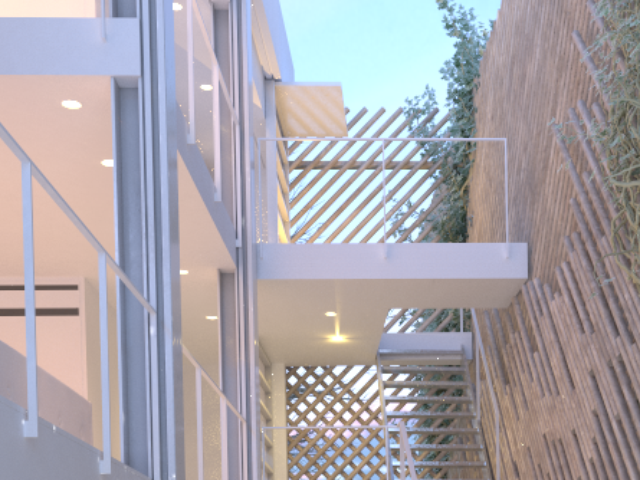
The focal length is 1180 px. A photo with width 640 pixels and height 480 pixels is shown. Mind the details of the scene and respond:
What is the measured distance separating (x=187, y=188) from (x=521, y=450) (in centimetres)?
193

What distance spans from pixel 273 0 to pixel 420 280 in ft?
6.43

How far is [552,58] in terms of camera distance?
5.50m

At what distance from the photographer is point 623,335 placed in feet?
12.9

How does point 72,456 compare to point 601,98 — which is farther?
point 601,98

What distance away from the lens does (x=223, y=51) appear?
19.8ft

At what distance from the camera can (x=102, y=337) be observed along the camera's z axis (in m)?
3.07

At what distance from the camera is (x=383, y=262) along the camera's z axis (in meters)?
5.78

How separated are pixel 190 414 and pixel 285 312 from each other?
141 centimetres

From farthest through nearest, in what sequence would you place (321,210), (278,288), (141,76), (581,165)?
(321,210)
(278,288)
(581,165)
(141,76)

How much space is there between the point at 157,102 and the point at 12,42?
0.43 m

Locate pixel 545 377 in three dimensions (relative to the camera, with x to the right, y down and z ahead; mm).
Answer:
(956, 550, 5125)

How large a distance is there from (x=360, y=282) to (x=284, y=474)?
1916 mm

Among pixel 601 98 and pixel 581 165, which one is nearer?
pixel 601 98

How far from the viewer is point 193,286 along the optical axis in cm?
594

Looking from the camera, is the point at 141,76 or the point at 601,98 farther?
the point at 601,98

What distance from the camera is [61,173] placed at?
15.2 ft

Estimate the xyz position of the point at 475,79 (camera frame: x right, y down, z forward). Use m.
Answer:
(0.93, -0.89, 7.63)

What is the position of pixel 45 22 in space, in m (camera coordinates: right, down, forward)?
(-0.77, -0.57, 3.95)

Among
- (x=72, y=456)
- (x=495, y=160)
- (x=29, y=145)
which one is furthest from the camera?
(x=495, y=160)

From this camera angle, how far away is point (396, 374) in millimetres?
7553

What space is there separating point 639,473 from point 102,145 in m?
2.09

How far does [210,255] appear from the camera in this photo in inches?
215
